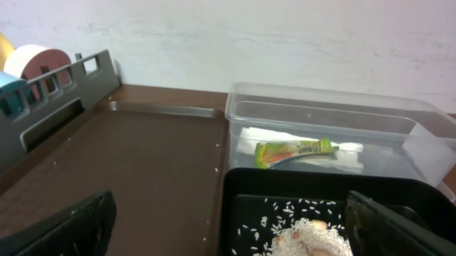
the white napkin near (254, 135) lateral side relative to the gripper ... right
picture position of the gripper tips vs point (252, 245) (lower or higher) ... higher
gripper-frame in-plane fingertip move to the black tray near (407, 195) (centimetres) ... 23.8 to the right and 13.6 down
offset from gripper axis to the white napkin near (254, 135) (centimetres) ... 3.7 to the right and 7.1 down
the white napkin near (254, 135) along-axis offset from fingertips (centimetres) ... 21.2
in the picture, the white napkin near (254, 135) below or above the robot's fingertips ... above
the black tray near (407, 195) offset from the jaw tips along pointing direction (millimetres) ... 166
